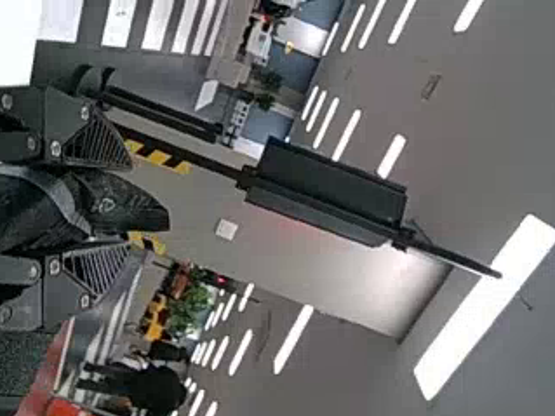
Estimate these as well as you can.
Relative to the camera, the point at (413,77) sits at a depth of 4.655 metres.
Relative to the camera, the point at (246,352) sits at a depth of 7.690 metres.
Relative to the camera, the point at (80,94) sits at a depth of 2.115 metres.
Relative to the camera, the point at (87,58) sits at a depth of 2.075 metres.
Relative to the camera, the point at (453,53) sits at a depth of 3.838 metres.
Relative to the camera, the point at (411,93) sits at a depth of 4.512 metres.
